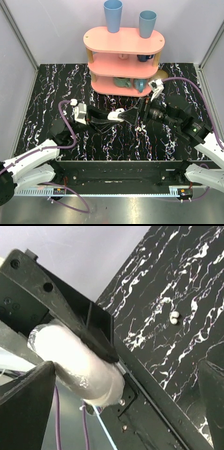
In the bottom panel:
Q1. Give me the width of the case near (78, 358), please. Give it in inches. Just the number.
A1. 1.0

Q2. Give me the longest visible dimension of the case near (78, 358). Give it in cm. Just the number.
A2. 7.4

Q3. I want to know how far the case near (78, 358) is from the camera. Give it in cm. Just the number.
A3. 15.3

